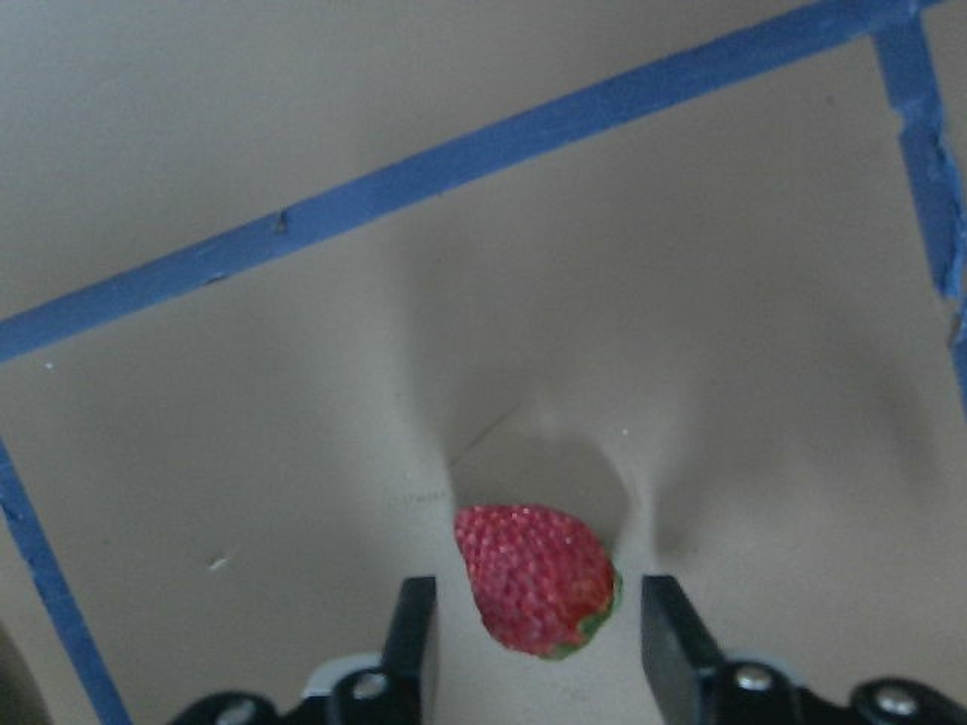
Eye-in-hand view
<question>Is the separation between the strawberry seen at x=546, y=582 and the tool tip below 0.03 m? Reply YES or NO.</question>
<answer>YES</answer>
